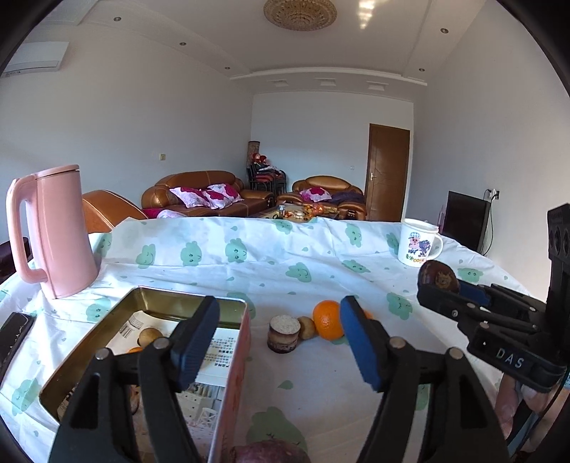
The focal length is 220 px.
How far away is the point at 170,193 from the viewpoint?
7.637 ft

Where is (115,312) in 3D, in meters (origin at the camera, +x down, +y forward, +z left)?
(0.075, 0.180, 0.179)

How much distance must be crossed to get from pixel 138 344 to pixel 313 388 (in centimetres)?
18.9

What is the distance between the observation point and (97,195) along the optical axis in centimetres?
99.9

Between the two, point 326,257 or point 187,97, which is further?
point 187,97

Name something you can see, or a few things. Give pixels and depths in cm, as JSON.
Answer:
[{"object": "small capped jar", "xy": [284, 333], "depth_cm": 20.4}]

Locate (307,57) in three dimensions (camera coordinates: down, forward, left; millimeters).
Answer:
(-3014, 2532, -457)

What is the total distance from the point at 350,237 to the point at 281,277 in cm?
22.2

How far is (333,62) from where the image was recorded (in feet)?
8.488

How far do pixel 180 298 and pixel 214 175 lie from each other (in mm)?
3405

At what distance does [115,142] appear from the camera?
1.741 metres

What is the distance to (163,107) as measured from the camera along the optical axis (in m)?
2.229

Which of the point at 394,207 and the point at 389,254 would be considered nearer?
the point at 389,254

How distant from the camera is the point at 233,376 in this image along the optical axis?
13.5cm

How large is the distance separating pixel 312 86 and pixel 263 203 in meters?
2.728

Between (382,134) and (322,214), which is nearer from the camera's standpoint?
(322,214)

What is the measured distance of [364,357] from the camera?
7.6 centimetres

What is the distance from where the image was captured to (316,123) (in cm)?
400.2
